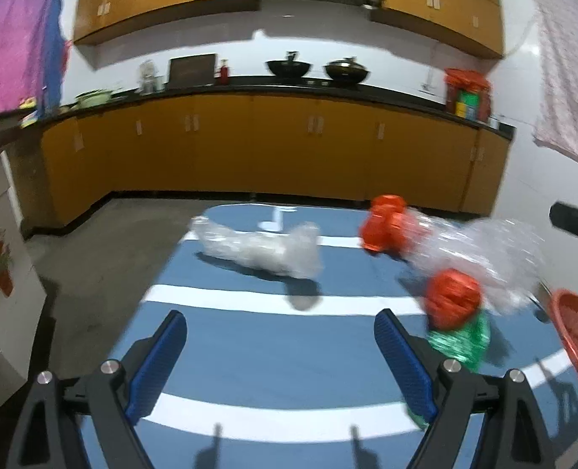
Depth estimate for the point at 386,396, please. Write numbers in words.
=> Seventeen centimetres
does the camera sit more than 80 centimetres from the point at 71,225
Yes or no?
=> Yes
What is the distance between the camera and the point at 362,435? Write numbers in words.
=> Fourteen centimetres
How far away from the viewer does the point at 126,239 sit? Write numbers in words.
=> One hundred twenty-six centimetres
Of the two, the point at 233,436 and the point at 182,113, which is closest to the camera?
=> The point at 233,436
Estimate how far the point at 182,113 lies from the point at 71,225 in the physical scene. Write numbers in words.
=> One hundred seven centimetres
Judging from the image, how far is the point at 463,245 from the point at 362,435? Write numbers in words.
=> Nineteen centimetres
